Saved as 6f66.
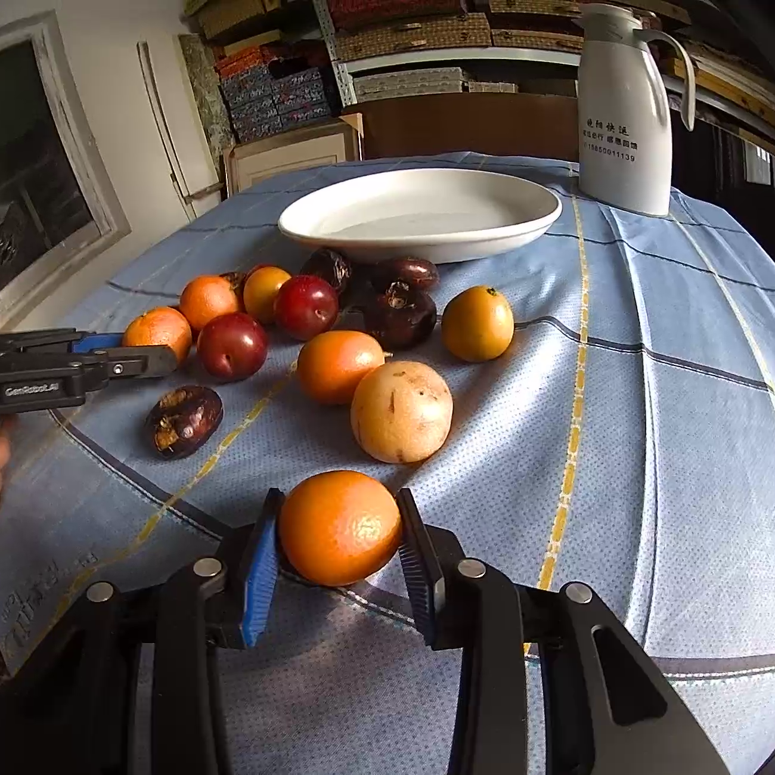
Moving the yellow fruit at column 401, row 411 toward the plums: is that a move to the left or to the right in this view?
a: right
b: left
b
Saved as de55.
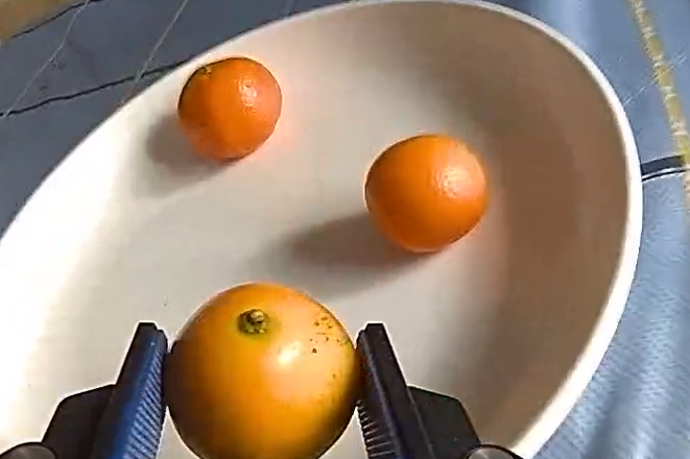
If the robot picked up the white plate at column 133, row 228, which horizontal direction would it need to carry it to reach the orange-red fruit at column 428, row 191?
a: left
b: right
b
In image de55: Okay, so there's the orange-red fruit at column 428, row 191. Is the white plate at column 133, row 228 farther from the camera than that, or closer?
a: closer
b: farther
b
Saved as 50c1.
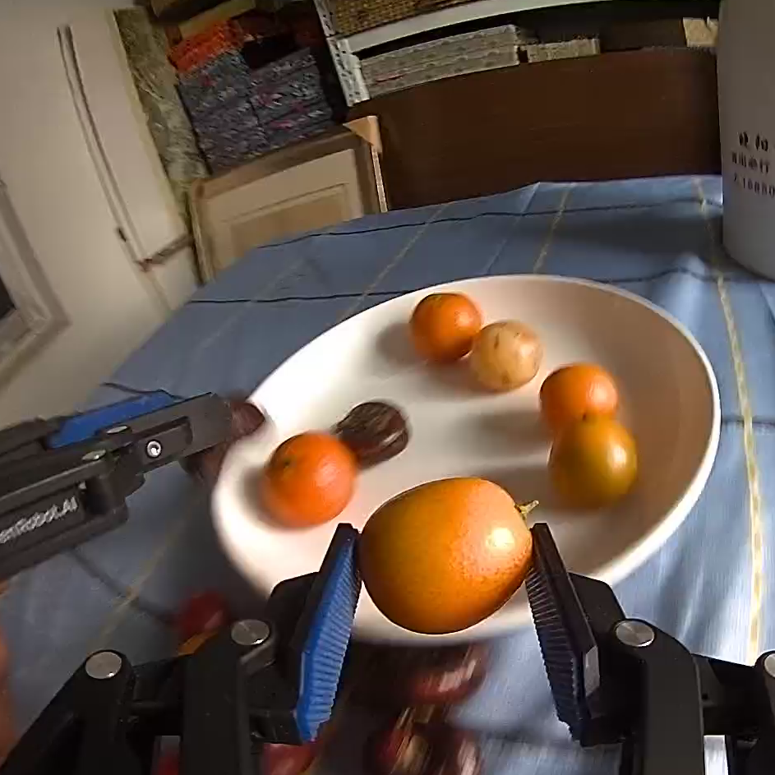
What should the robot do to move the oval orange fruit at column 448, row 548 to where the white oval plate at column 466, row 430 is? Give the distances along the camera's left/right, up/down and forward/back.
11mm to the right, 18mm up, 170mm forward.
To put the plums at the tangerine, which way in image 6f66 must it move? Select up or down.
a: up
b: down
b
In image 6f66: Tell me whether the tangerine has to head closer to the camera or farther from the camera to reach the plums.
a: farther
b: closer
a
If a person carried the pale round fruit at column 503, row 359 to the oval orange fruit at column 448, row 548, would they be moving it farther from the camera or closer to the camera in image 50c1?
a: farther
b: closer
b
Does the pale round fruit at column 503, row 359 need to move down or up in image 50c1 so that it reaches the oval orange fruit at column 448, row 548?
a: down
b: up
a
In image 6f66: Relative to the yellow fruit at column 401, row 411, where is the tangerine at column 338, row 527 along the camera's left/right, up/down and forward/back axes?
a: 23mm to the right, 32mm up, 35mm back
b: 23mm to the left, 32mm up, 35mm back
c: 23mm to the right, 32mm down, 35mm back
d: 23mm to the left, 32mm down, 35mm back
d
